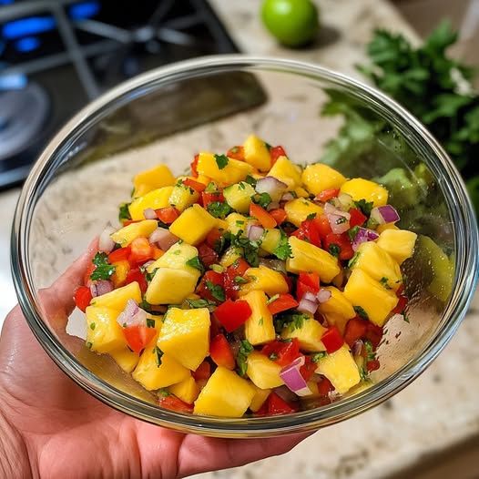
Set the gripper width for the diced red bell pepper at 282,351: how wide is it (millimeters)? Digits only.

10

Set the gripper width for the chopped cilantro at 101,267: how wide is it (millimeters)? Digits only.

12

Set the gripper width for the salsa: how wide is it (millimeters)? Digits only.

145

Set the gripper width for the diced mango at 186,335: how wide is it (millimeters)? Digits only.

21

